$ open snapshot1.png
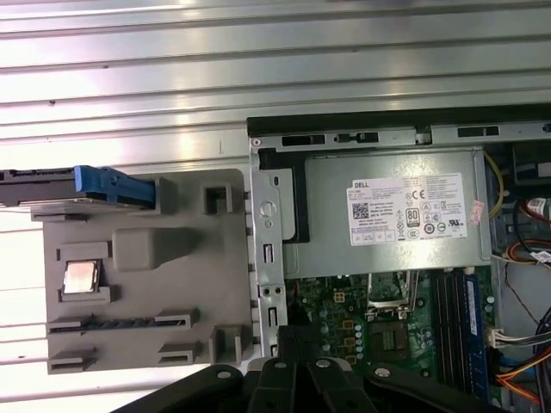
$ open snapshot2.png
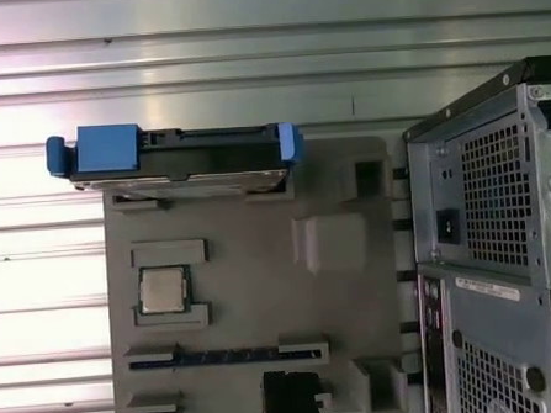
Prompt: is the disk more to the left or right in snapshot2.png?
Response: Left.

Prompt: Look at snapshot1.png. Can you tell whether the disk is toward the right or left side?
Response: Left.

